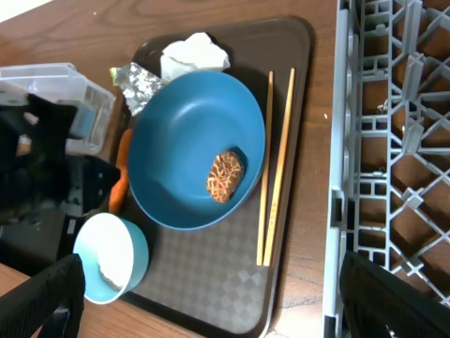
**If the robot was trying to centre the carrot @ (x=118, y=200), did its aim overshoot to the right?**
yes

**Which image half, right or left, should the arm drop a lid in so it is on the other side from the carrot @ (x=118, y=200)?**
right

